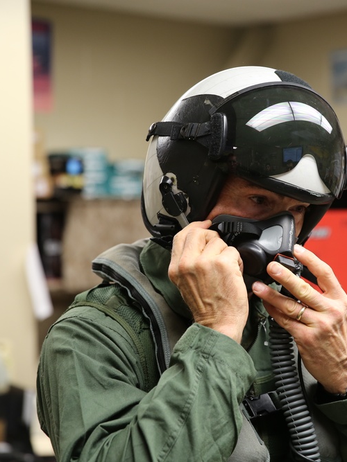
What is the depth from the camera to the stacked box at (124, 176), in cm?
579.7
